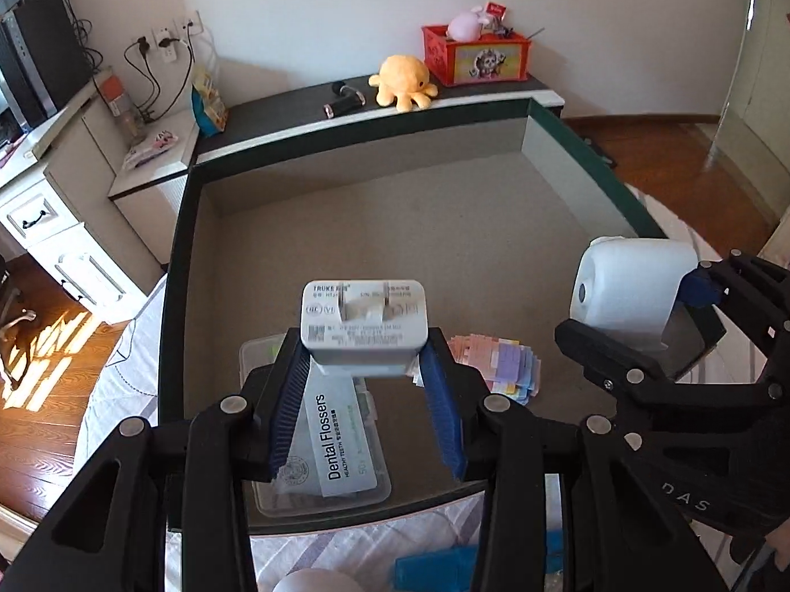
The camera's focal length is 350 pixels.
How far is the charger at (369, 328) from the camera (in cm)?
11.1
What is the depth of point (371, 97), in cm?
100.5
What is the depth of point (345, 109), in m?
0.95
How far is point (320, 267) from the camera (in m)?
0.23
